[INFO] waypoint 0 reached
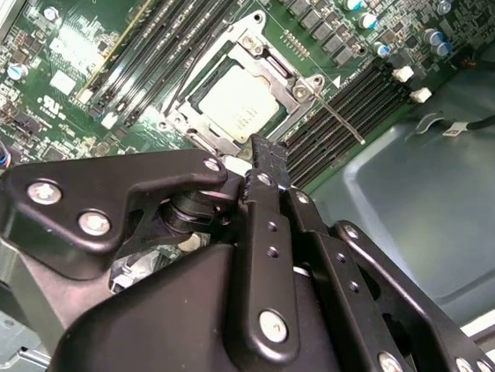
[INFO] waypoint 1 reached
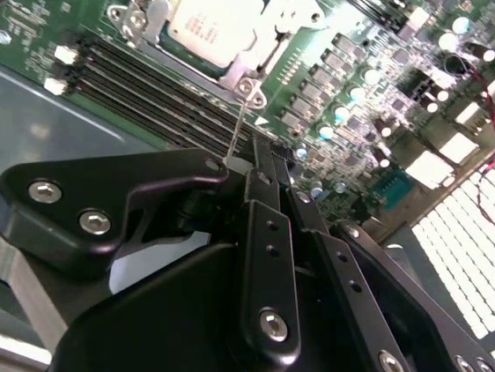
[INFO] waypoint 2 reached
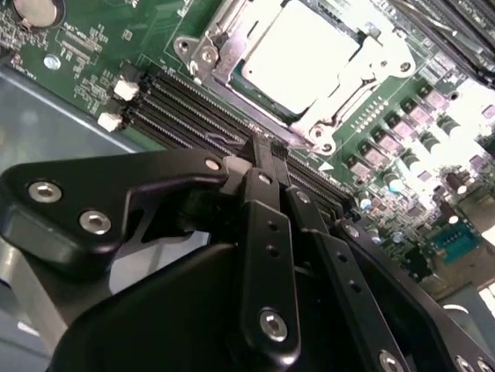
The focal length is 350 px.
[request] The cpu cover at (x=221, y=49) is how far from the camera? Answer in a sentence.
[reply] The distance from the camera to the cpu cover at (x=221, y=49) comes out to 6 inches.
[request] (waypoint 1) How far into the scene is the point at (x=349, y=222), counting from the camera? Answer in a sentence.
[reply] As far as I can tell, the point at (x=349, y=222) is 5 inches from the camera.
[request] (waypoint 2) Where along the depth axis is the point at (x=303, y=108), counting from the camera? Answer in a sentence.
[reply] The point at (x=303, y=108) lies at roughly 7 inches from the camera.
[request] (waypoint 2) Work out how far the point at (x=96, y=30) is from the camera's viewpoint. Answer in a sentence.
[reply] The distance between the lens and the point at (x=96, y=30) is 6 inches.
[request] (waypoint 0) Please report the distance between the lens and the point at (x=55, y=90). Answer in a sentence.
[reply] The point at (x=55, y=90) lies at roughly 9 inches from the camera.
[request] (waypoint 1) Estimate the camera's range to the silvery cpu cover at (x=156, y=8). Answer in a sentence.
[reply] The silvery cpu cover at (x=156, y=8) sits 7 inches from the camera.
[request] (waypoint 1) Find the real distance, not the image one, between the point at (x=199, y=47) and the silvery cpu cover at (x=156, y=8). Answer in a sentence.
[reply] The estimated distance from the silvery cpu cover at (x=156, y=8) to the point at (x=199, y=47) is 1 inch.
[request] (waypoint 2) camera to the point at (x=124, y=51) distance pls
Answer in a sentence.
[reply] The depth of the point at (x=124, y=51) is 7 inches.
